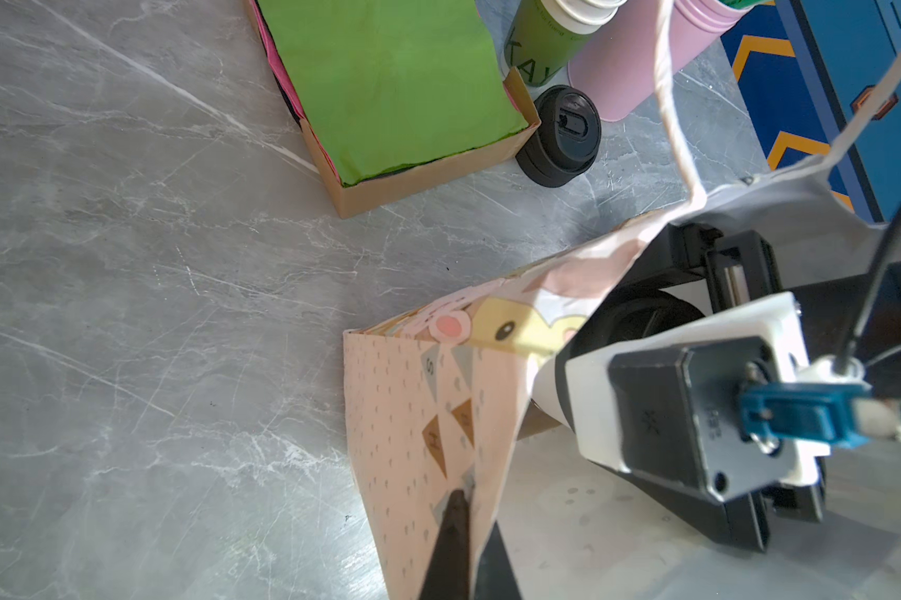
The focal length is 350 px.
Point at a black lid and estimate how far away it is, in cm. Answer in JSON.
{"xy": [557, 155], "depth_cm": 37.0}
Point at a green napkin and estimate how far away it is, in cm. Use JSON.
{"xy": [393, 70], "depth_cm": 31.3}
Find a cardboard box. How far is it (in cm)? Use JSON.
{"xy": [354, 199], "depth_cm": 29.9}
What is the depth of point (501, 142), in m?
0.344
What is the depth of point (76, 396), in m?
0.246
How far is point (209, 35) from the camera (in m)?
0.309
